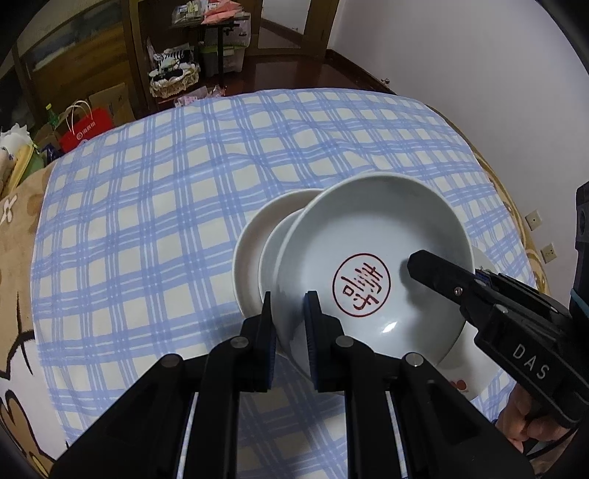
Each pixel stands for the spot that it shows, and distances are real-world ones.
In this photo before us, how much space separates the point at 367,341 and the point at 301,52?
218.7 centimetres

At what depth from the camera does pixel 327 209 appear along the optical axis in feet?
0.358

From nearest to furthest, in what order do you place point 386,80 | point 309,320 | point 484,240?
point 309,320 < point 484,240 < point 386,80

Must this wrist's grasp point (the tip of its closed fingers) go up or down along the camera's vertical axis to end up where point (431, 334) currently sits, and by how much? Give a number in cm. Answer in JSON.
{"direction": "down", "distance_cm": 2.2}

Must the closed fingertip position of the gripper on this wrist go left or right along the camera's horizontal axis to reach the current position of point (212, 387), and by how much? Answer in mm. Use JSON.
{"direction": "left", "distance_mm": 23}

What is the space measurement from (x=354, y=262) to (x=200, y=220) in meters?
0.161

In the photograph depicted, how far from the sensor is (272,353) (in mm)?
78

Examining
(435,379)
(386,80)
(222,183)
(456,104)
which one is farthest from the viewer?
(386,80)

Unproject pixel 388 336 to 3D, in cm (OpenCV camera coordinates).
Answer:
(6.2, 6.2, 12.8)

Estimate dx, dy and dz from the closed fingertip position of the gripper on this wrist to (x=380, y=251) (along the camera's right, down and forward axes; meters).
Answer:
(0.055, -0.028, 0.003)

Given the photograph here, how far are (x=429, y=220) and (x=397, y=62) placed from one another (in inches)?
65.40

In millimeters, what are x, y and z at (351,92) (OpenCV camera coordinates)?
(120, -296, 375)

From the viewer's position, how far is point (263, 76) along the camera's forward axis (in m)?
1.243

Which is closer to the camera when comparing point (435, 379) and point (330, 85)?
point (435, 379)

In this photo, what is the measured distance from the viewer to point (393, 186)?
4.24 inches

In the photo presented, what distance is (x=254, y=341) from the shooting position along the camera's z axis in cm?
7.9

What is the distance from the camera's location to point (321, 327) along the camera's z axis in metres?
0.087

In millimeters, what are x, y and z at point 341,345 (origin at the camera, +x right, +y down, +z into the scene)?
(18, 37, 73)

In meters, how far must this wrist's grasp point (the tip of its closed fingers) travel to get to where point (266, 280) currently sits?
0.021

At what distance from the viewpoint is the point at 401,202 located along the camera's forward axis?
0.115 m

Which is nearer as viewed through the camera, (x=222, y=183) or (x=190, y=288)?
(x=190, y=288)

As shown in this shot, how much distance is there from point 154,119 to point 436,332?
1.408 ft

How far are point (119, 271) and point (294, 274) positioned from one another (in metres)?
0.195

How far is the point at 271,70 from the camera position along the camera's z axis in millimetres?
1310

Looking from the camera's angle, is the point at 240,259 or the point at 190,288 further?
the point at 190,288

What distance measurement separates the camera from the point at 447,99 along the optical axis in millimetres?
899

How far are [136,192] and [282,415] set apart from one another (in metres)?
0.288
